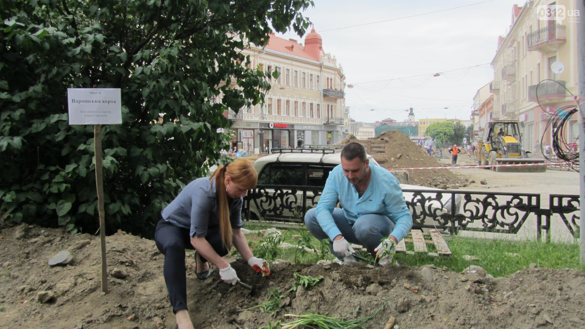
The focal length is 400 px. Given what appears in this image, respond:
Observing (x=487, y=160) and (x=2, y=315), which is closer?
(x=2, y=315)

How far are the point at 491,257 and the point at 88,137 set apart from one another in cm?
455

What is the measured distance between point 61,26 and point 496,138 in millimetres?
23434

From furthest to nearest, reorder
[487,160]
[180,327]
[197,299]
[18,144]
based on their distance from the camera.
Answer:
[487,160]
[18,144]
[197,299]
[180,327]

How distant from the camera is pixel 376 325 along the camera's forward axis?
260 centimetres

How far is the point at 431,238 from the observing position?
5.29 metres

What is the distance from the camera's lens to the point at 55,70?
13.8ft

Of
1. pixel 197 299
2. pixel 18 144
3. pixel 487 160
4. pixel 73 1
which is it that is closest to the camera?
pixel 197 299

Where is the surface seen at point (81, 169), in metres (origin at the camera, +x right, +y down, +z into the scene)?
(-2.14, 0.05, 4.04)

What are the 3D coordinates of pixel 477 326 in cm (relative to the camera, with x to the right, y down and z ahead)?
(114, 99, 246)

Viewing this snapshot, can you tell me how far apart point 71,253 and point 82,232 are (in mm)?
664

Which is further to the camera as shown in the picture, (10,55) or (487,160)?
(487,160)

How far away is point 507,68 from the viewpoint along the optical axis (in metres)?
38.9

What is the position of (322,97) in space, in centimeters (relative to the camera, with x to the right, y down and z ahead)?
(376, -834, 5000)

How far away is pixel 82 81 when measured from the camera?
4348mm

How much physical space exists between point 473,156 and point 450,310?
153 feet

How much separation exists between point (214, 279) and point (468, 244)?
328 centimetres

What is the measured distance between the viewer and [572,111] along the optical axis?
603cm

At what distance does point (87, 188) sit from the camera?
4.34m

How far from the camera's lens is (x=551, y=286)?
8.93 ft

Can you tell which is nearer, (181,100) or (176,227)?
(176,227)

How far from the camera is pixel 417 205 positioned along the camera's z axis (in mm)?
5887

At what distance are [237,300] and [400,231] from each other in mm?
1440
